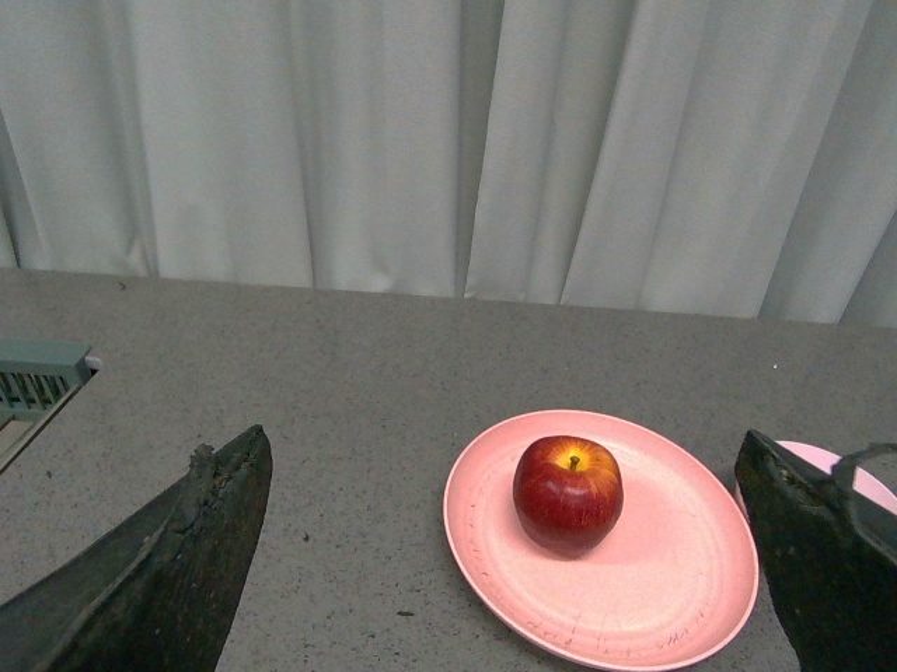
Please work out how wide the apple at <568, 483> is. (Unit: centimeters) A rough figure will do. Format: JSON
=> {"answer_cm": 7}
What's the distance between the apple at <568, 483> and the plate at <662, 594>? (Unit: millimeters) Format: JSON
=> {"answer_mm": 106}
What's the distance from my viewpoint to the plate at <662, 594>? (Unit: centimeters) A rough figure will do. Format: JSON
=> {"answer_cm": 39}
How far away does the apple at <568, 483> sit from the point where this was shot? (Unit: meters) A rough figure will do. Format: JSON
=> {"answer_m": 0.38}
